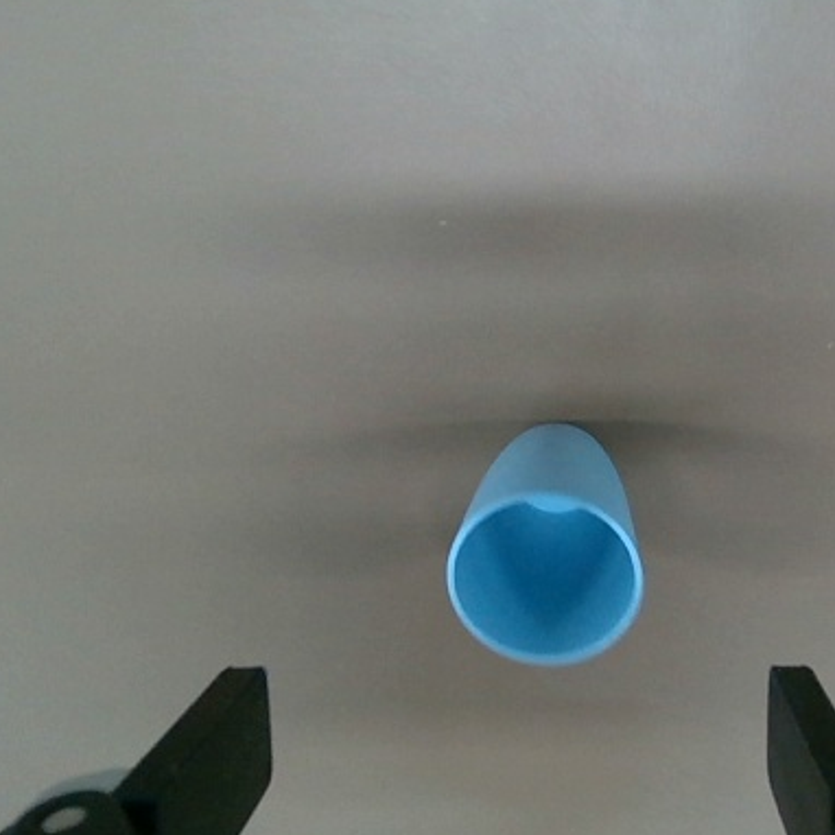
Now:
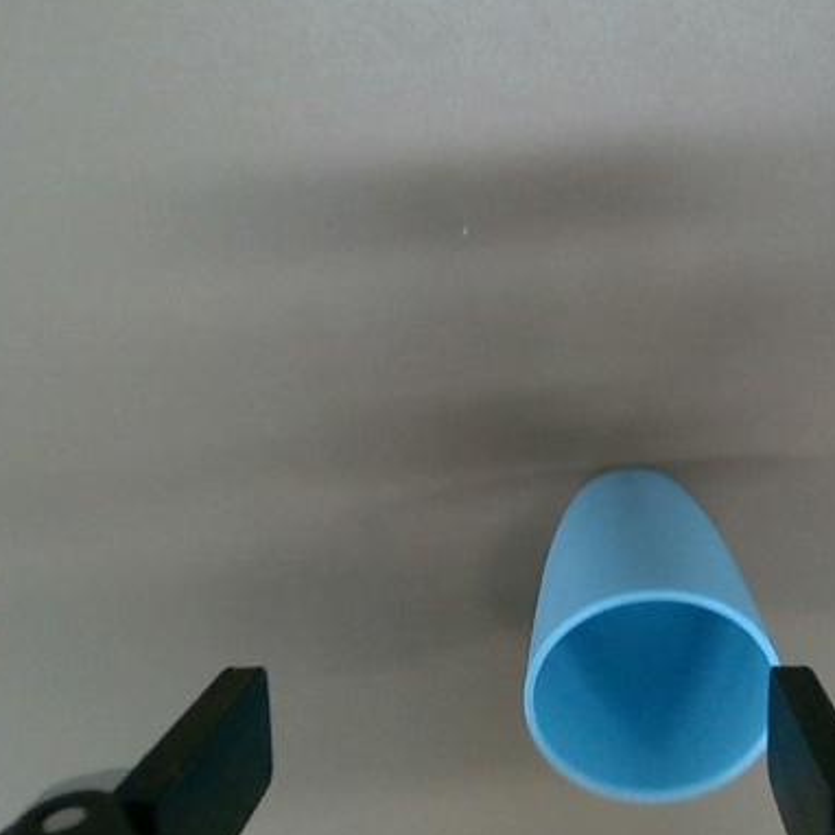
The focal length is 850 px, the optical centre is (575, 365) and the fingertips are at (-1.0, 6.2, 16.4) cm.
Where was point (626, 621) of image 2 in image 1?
[542, 543]
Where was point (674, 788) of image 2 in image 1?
[558, 653]
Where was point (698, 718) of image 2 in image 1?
[583, 609]
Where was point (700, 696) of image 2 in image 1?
[588, 595]
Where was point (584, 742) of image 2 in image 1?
[493, 614]
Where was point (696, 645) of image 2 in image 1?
[592, 562]
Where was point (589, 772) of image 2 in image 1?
[494, 637]
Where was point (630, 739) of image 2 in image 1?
[530, 620]
